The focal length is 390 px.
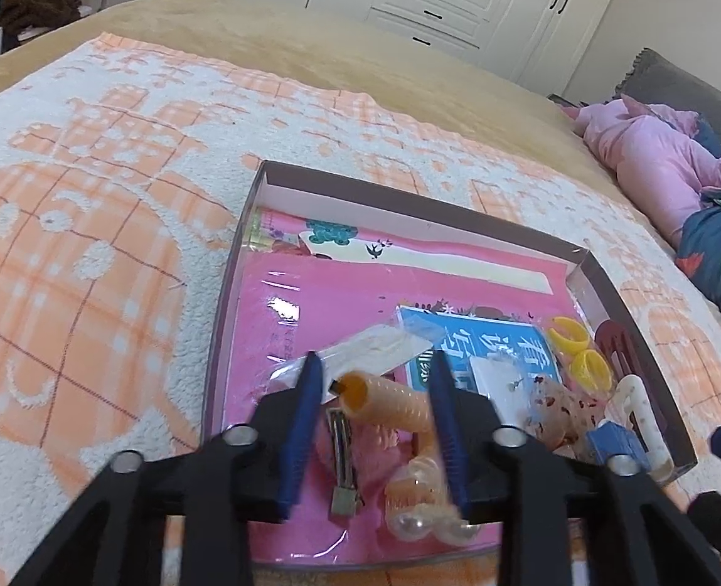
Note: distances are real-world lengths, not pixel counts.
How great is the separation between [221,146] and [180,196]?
0.083 meters

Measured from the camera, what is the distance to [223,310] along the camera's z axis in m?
0.156

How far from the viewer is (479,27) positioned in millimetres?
2042

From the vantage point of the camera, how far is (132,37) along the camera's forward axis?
1.489ft

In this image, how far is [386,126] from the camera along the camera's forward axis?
0.431 m

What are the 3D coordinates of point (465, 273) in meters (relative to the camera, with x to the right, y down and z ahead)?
(0.079, -0.015, 0.285)

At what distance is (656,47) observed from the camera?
57.54 inches

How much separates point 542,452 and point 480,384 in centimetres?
13.3

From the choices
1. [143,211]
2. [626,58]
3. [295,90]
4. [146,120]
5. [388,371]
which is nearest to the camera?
[388,371]

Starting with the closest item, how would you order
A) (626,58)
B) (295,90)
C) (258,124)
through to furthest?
(258,124) < (295,90) < (626,58)

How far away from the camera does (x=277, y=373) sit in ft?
0.589

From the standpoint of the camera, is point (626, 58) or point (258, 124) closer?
point (258, 124)

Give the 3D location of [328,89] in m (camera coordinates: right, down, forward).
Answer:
(-0.047, -0.283, 0.485)

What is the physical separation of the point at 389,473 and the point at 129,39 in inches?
25.64

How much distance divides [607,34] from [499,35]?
2.755 feet

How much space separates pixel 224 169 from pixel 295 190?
0.233 ft

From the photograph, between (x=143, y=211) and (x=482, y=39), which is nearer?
(x=143, y=211)

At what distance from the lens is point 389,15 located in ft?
6.540

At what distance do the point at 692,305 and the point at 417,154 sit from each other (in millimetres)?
484

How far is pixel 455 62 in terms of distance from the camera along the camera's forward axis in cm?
123.2

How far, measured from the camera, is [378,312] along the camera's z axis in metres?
0.230

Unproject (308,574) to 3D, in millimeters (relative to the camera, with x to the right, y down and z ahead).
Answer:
(-21, 109, 120)

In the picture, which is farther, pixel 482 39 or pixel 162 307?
pixel 482 39
